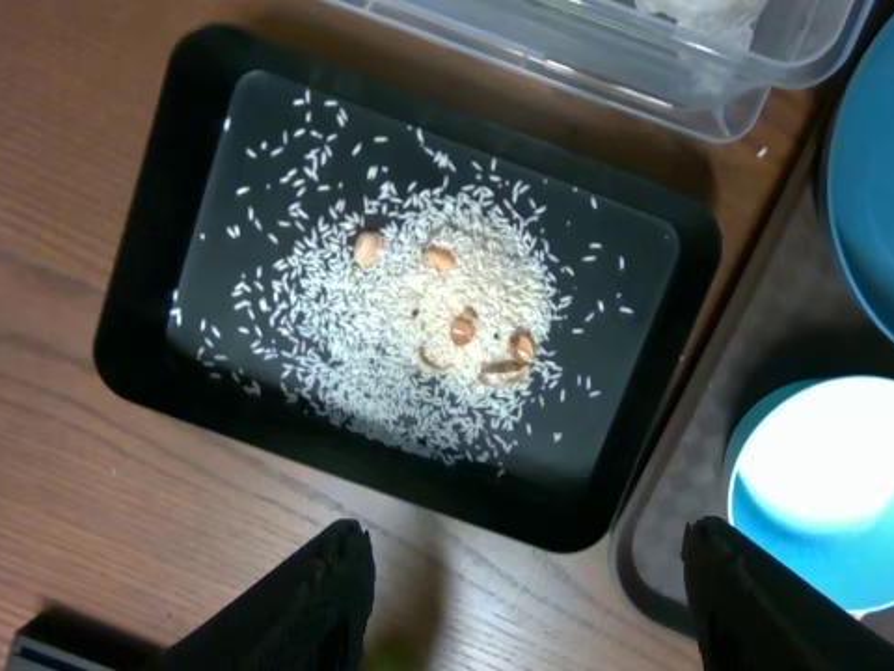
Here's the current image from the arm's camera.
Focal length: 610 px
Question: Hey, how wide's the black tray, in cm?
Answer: About 19.0 cm.

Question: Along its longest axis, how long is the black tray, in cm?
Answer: About 27.1 cm.

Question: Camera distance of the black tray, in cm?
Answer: About 33.8 cm.

